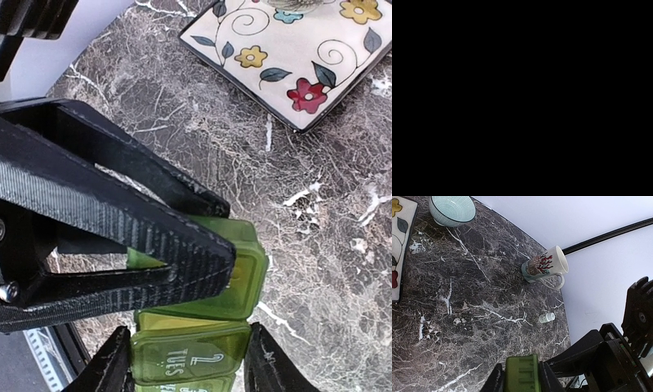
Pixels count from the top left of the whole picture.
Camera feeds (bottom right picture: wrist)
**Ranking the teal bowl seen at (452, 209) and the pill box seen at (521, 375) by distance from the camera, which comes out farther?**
the teal bowl

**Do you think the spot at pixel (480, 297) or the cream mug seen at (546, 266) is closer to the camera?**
the spot at pixel (480, 297)

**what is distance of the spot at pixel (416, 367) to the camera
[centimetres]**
15.2 cm

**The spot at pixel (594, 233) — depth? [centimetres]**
67.5 cm

